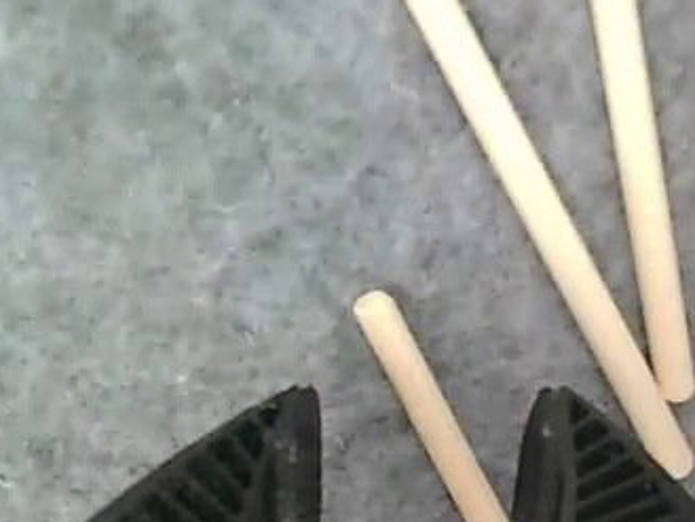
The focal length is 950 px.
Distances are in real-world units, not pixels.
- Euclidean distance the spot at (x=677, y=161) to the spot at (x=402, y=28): 42mm
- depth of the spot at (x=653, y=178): 128mm
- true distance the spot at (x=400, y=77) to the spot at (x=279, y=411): 45mm
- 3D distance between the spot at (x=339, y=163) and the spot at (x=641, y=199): 42mm
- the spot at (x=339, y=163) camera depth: 126mm
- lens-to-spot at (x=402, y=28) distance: 122mm
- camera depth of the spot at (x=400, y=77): 124mm
